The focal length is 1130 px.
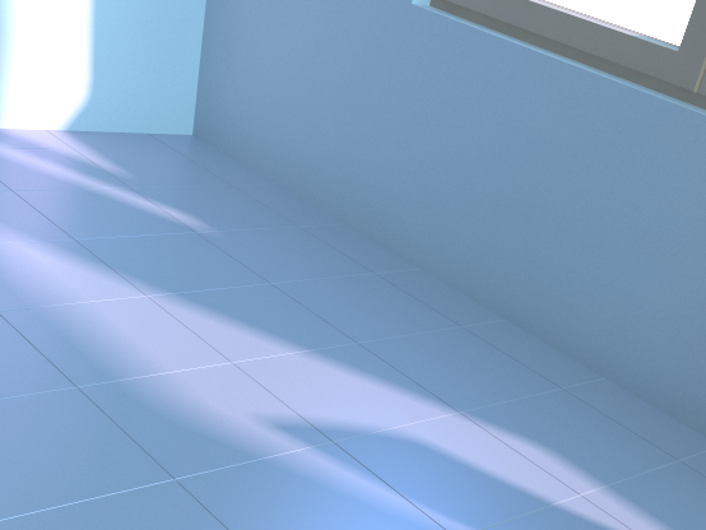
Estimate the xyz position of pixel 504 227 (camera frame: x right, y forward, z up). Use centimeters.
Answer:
(42, 315, 10)

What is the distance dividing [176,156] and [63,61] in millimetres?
474

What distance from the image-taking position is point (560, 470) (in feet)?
7.86

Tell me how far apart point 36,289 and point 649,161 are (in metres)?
1.51

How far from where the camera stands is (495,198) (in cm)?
317

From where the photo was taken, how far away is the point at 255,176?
3876 millimetres

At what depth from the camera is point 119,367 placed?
2356 millimetres

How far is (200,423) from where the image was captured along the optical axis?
2.22 m

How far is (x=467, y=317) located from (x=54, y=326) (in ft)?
3.82

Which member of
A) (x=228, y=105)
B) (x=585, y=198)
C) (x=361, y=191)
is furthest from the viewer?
(x=228, y=105)

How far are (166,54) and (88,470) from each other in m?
2.32

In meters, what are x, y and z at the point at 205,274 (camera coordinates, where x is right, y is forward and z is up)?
(-0.38, 2.95, -0.03)

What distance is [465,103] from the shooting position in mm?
3224

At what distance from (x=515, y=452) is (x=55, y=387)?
975 millimetres

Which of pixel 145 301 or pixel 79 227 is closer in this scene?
pixel 145 301

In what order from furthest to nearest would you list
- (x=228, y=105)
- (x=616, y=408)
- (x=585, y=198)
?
1. (x=228, y=105)
2. (x=585, y=198)
3. (x=616, y=408)

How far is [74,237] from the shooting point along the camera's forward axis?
297cm

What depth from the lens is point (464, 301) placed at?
3.22 meters

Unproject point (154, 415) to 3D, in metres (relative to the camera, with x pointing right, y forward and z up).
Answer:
(-0.39, 2.20, -0.30)

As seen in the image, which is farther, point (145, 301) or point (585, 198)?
point (585, 198)

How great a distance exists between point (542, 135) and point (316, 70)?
0.92 metres

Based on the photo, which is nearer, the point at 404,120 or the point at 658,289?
the point at 658,289

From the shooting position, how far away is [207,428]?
7.24 feet
